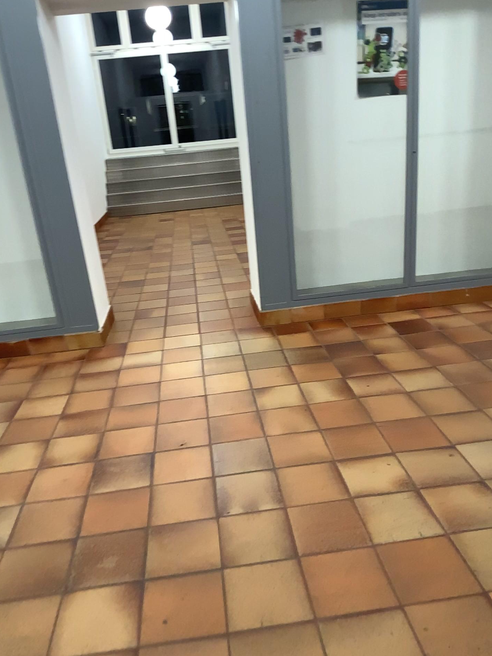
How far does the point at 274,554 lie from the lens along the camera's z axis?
5.97 ft

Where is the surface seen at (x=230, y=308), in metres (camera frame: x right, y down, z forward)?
(-0.12, -0.15, 4.26)

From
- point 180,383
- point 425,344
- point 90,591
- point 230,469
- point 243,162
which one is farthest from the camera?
point 243,162

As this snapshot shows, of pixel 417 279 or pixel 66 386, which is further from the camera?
pixel 417 279

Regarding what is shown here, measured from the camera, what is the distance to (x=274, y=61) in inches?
137

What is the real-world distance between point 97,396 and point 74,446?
496 millimetres

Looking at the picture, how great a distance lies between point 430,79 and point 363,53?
1.71ft

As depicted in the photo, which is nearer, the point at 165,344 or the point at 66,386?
the point at 66,386

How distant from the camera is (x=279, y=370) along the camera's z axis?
314 centimetres

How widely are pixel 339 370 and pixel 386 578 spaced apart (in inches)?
58.1

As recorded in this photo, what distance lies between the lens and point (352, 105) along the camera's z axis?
12.6ft

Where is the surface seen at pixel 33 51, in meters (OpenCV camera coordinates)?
(-1.23, -1.59, 3.15)

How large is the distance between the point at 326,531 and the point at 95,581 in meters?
0.78

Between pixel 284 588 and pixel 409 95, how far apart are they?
3.05 meters

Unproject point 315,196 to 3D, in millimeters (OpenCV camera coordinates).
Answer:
(513, -961, 4017)

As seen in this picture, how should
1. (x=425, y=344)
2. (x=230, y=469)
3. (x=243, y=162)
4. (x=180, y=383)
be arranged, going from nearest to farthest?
(x=230, y=469)
(x=180, y=383)
(x=425, y=344)
(x=243, y=162)

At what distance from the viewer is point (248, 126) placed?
3420mm

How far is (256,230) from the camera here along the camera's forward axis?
3.69m

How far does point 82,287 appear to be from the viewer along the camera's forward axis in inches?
147

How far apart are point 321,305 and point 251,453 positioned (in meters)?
1.86

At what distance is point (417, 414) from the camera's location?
258 cm

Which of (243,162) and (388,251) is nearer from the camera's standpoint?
(243,162)

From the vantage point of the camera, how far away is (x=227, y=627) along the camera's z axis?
157 cm
